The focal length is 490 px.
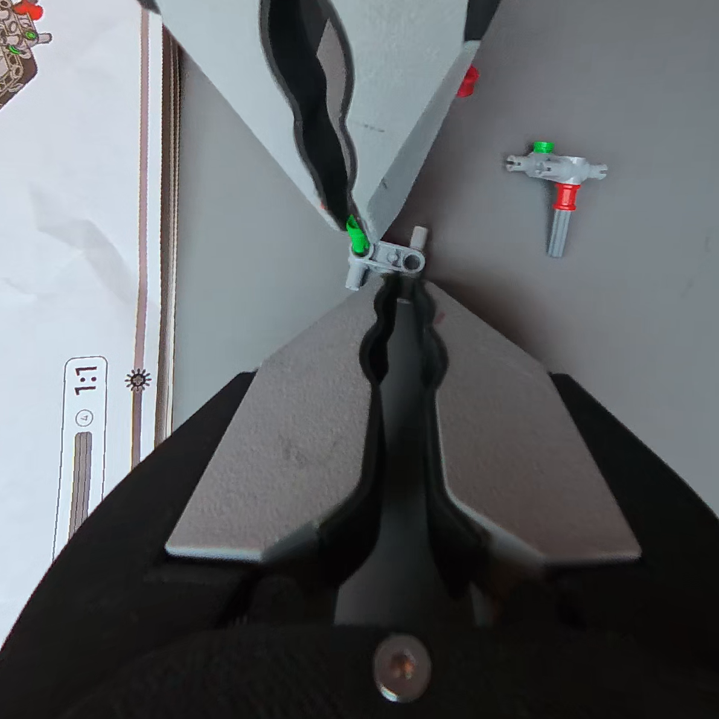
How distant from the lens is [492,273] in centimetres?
15.4

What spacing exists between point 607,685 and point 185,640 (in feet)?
0.150

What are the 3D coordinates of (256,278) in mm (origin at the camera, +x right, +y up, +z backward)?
(-31, 26, -154)

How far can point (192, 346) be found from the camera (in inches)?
5.92

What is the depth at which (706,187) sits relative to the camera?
0.159 metres

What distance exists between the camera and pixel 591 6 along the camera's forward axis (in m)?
0.170

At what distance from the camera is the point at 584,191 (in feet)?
0.520

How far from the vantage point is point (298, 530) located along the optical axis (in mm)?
70

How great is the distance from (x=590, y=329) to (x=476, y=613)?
0.300ft

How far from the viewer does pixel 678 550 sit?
6.3 centimetres

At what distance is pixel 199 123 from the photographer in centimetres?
16.3

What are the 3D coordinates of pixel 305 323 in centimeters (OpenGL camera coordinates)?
(-1.6, 1.2, -15.1)

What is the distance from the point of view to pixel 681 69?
0.545 ft

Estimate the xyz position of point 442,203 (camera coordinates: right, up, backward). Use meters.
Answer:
(0.029, 0.053, -0.158)
